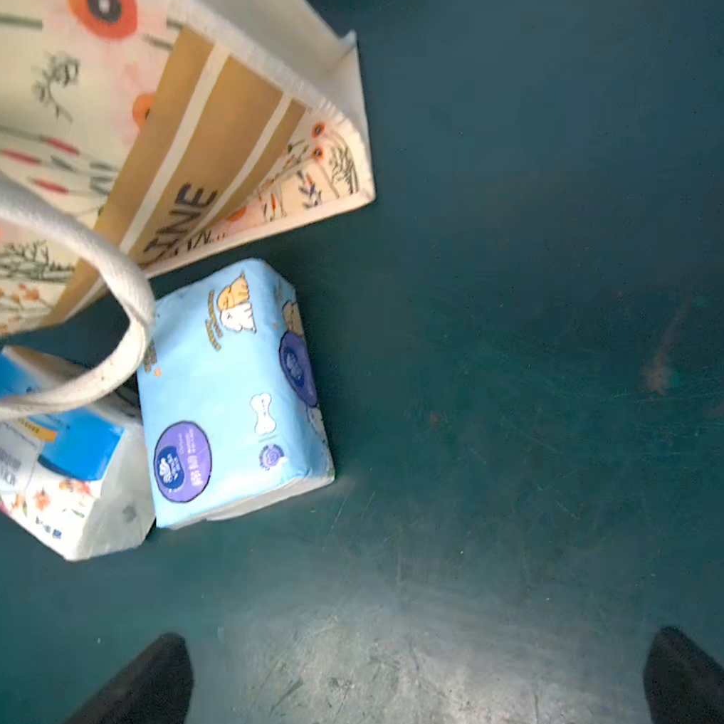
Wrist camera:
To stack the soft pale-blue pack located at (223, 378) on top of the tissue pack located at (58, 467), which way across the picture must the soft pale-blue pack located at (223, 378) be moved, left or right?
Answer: left
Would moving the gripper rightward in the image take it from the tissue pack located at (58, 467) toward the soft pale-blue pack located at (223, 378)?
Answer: yes
